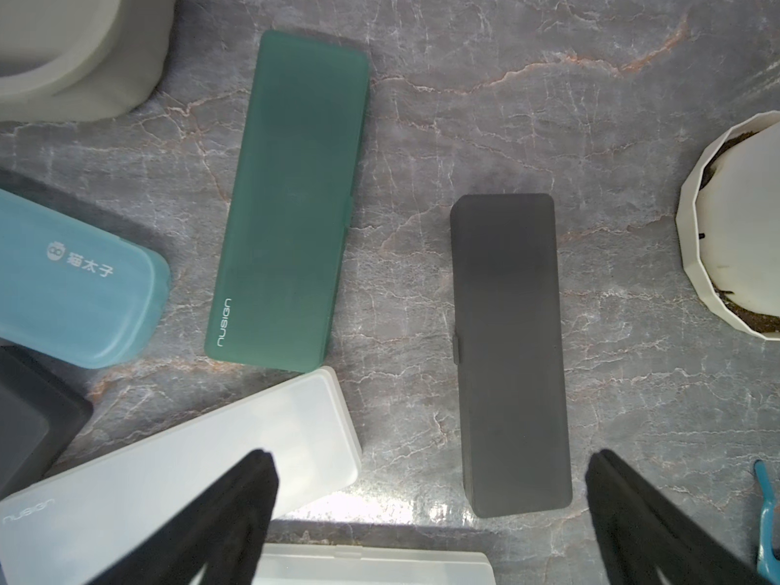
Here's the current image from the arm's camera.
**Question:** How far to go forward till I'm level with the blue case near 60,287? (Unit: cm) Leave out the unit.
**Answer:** 10.8

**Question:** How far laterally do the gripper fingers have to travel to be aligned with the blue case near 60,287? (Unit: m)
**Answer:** 0.219 left

